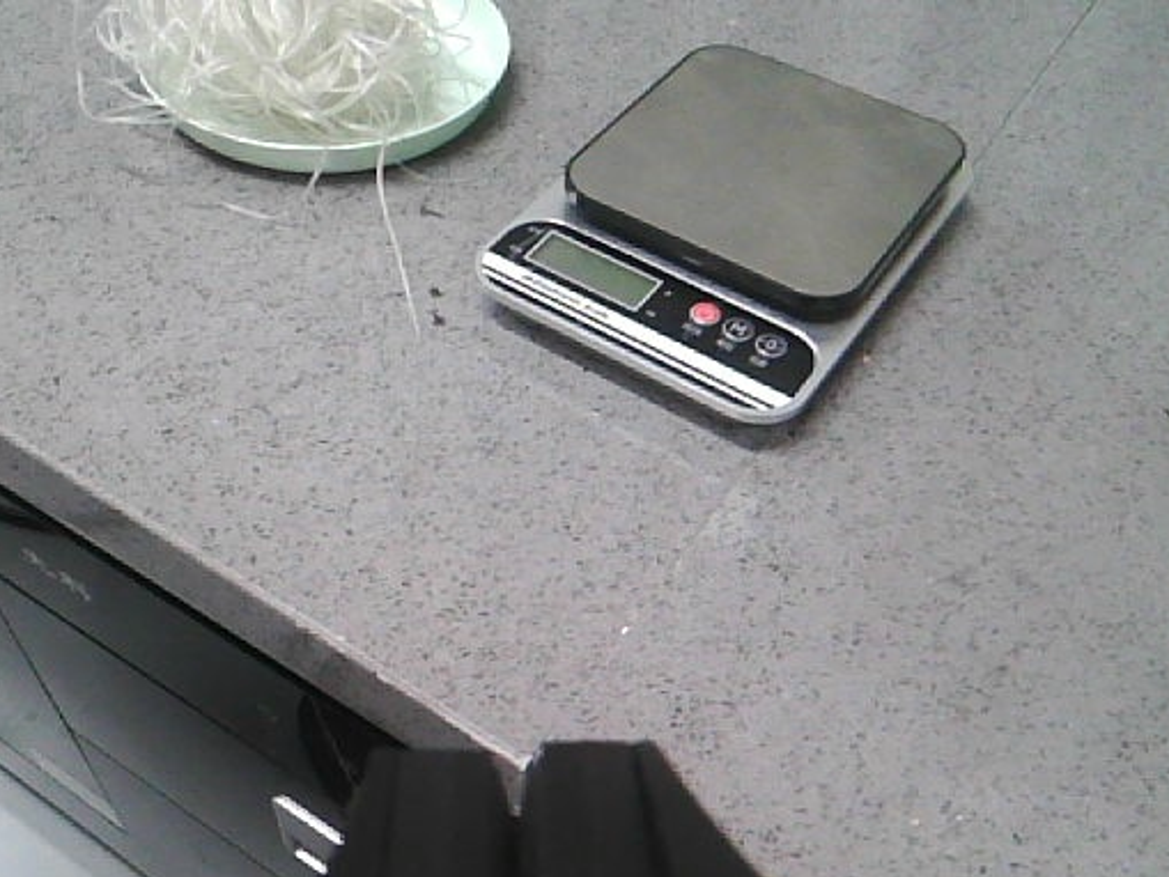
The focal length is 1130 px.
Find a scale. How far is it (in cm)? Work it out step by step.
Location: (738, 223)
Opposite edges: (609, 127), (867, 322)
Apparent size = √((867 − 609)² + (322 − 127)²) = 323 px
Actual size ≈ 14.2 cm
Distance = focal length × actual size ÷ apparent size = 1130 × 14.2 ÷ 323 = 49.7 cm
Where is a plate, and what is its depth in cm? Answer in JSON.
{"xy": [478, 40], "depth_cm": 58.0}
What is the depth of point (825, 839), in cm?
34.0
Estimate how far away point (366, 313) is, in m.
0.47
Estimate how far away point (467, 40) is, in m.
0.57
